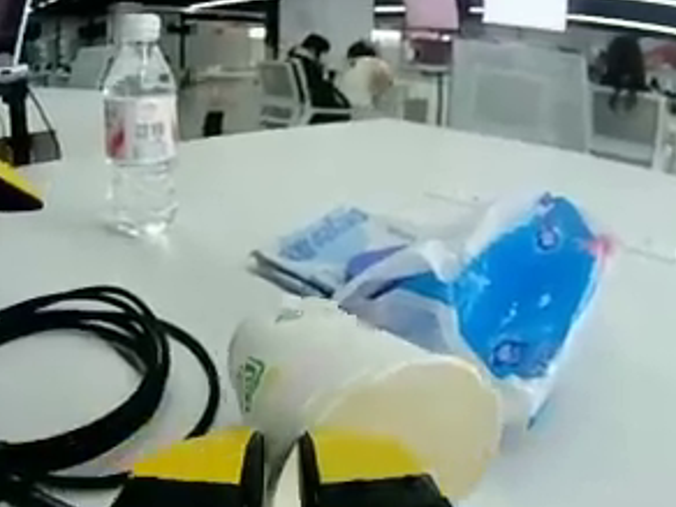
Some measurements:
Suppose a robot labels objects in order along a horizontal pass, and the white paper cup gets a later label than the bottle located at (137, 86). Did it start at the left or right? left
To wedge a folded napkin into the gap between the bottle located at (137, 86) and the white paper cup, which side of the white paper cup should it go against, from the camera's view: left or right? left
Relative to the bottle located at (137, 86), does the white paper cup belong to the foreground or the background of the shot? the foreground
